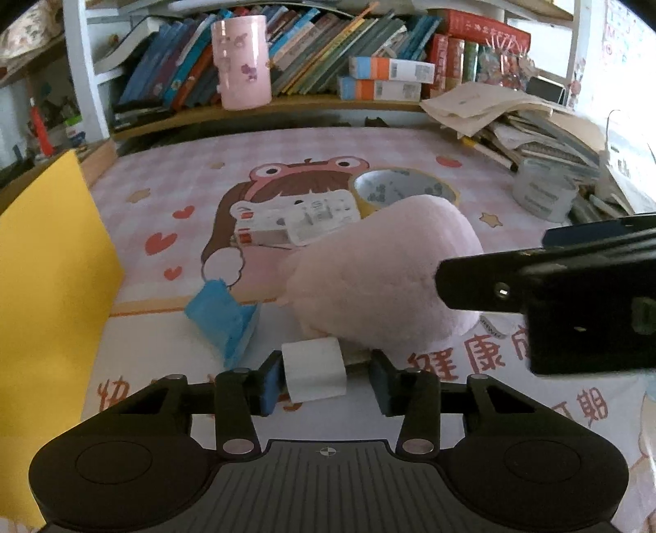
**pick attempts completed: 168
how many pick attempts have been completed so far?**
168 pick attempts

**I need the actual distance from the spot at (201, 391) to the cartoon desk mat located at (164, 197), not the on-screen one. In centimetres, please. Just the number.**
30

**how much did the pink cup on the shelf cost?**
i can't tell its price from a photo.

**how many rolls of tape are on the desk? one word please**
one

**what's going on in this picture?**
a black gripper is holding a small white block over a cluttered desk with a cartoon mat, a fluffy pink item, a roll of tape and a shelf of books behind.

